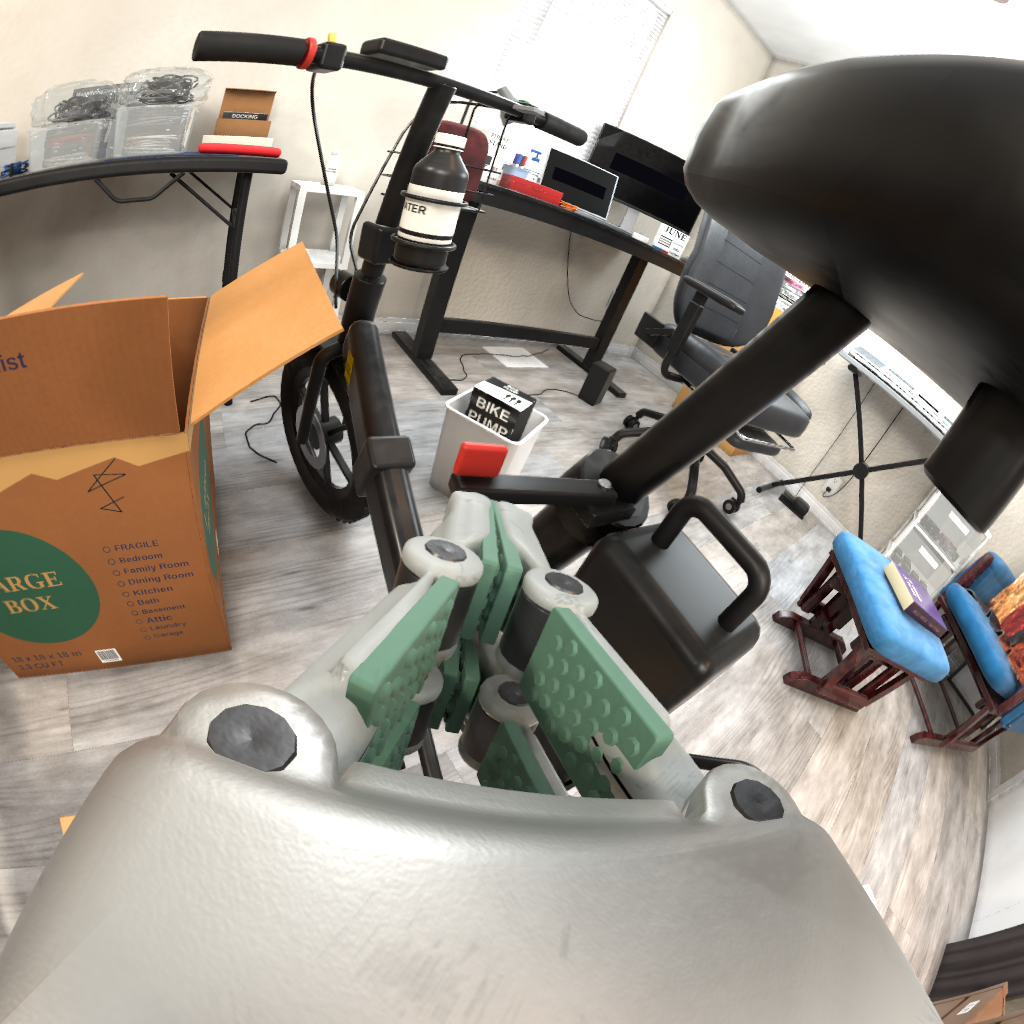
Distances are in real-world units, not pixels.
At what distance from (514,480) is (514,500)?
1.0cm

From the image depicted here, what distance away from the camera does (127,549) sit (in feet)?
1.414

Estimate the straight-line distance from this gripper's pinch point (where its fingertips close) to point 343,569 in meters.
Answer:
0.850

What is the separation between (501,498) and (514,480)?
0.042 ft

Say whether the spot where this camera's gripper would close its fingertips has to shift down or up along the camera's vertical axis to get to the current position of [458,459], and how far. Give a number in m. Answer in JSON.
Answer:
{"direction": "up", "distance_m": 0.047}

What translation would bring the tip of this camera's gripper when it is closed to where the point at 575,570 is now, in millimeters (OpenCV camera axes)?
(175, 126, 1016)

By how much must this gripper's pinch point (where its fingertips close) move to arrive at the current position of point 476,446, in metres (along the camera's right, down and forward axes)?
(-0.003, -0.053, 0.072)

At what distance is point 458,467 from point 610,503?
3.57 inches

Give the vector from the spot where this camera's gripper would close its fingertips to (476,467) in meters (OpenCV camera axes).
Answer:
(-0.004, -0.044, 0.080)

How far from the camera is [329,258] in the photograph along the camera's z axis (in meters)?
1.318

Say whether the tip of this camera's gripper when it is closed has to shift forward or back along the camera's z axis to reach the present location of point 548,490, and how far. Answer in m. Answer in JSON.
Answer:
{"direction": "forward", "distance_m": 0.097}

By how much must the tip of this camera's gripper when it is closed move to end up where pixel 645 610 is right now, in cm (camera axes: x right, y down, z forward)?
(7.9, 2.5, 8.8)

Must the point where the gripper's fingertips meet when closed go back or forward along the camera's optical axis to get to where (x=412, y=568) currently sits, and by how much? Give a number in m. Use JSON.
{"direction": "back", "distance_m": 0.047}

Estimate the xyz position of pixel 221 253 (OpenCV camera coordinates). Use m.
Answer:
(-1.043, -0.928, 1.204)

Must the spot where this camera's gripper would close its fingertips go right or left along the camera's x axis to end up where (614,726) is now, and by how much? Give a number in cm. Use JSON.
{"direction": "right", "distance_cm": 2.8}

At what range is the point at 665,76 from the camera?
4.640 feet

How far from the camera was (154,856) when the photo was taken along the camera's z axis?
1.6cm

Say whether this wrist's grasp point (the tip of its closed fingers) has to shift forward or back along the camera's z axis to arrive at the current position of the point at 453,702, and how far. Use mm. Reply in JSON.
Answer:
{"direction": "back", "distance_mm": 22}

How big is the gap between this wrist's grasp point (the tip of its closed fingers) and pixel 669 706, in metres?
0.148

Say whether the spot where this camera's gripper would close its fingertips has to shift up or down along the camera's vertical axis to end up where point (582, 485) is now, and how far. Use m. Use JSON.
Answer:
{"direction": "up", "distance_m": 0.038}
